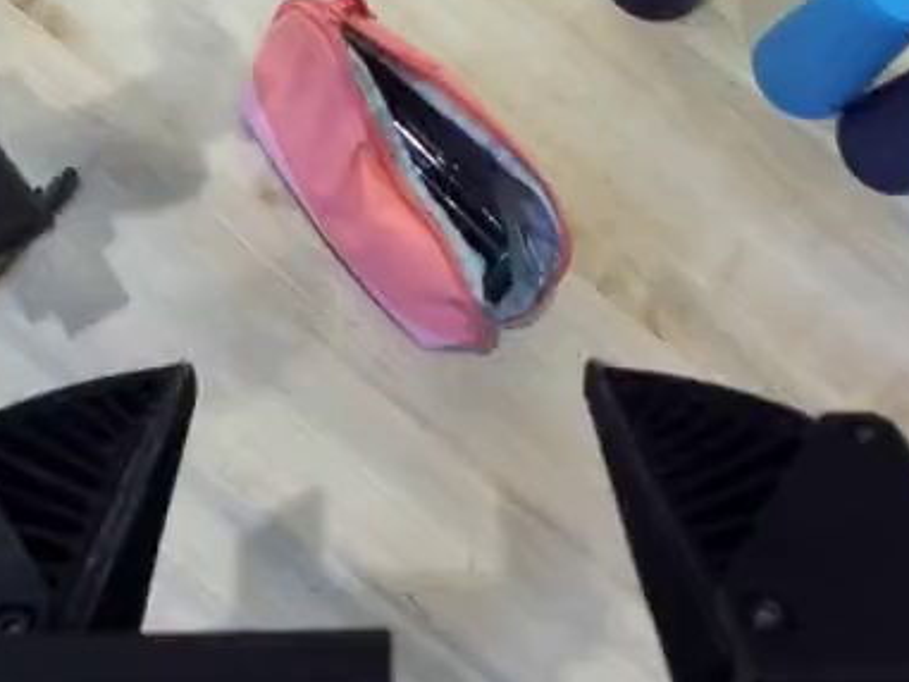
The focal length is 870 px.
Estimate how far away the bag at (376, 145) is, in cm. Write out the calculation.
Real size ~ 22.5 cm
Endpoints: (270, 26), (530, 318)
Apparent size = sqrt((530 - 270)**2 + (318 - 26)**2) = 391 px
Depth = focal length * real size / apparent size = 870 * 22.5 / 391 = 50.1 cm
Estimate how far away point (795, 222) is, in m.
0.57
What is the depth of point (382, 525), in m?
0.50
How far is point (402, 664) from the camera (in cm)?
48.5
